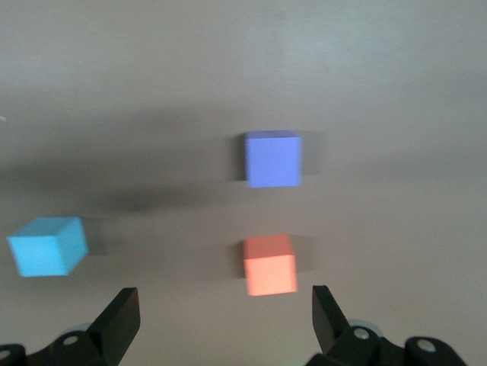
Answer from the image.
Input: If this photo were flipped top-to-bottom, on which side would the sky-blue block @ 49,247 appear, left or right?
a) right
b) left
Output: b
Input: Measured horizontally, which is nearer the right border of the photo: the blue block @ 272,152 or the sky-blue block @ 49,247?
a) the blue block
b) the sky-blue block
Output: a
